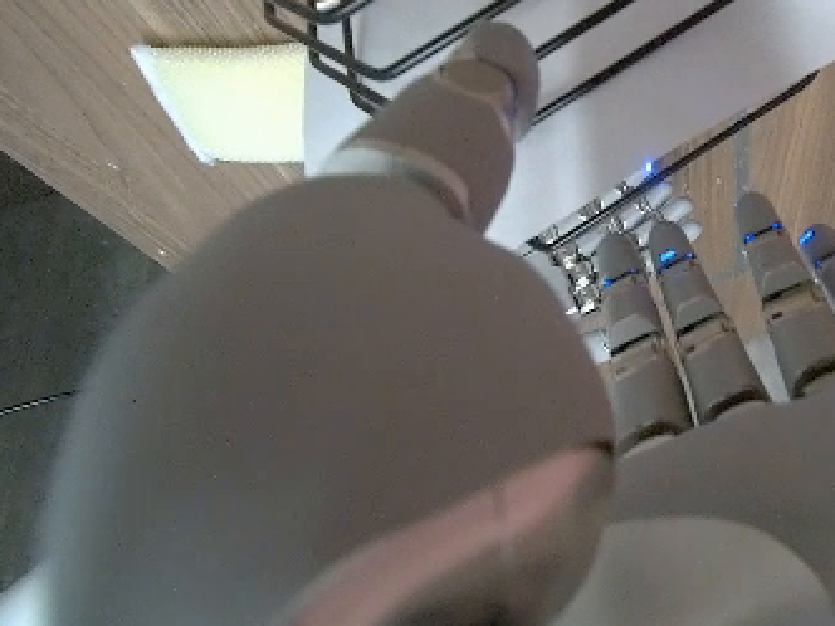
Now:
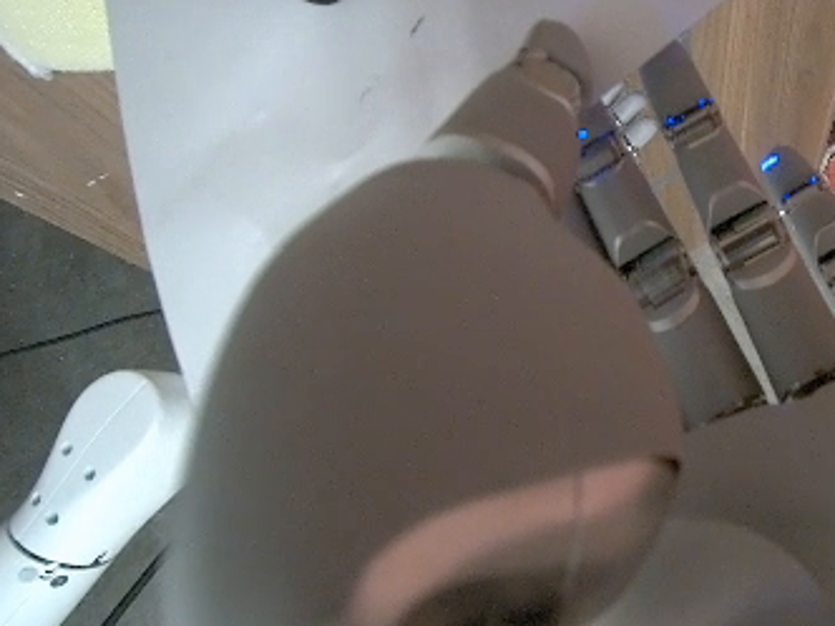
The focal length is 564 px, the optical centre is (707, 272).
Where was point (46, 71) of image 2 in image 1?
[211, 159]
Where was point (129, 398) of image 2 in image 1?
hidden
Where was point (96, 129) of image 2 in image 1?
[237, 206]
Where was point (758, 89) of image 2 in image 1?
[810, 209]
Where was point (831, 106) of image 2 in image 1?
out of view
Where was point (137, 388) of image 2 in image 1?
hidden
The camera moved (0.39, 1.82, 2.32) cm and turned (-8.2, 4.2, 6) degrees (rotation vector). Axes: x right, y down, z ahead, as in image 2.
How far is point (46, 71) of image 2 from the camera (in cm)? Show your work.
Match in image 1: (211, 159)
Lens distortion: small, but non-square pixels can throw off triangulation
Depth by eye ≈ 29.8 cm
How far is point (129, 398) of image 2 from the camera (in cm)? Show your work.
Match in image 1: hidden, so can't triangulate
Depth by eye ≈ 37.1 cm
